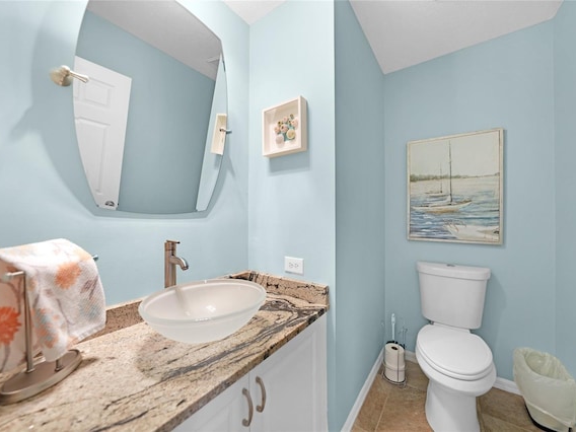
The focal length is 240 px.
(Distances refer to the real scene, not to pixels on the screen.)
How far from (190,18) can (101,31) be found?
44 centimetres

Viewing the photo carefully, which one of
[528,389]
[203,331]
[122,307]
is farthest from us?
[528,389]

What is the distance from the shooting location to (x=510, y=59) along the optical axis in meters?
1.55

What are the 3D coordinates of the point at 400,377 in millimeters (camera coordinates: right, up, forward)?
(810, -1162, 1659)

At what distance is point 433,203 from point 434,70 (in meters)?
1.05

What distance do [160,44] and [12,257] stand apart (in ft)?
3.28

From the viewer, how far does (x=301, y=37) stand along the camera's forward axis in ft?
4.11

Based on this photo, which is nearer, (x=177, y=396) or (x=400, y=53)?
(x=177, y=396)

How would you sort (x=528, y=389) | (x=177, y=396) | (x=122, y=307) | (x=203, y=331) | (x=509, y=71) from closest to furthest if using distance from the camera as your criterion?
(x=177, y=396) → (x=203, y=331) → (x=122, y=307) → (x=528, y=389) → (x=509, y=71)

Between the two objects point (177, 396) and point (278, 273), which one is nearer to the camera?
point (177, 396)

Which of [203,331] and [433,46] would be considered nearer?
[203,331]

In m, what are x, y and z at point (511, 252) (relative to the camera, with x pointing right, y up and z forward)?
(1.54, -0.25, 1.55)

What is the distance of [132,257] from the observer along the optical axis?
0.97 meters

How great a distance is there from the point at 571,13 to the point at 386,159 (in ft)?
4.00

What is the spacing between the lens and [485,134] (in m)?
1.61

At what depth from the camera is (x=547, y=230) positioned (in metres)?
1.45

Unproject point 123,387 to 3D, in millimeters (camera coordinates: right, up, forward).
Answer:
(-405, -425, 600)

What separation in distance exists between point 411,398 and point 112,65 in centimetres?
241

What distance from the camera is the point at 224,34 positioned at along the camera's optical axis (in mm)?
1333

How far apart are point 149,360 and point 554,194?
7.51ft

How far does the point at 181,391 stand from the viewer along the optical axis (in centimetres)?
58

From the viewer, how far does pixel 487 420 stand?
1346 millimetres

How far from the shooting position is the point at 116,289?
3.04 ft
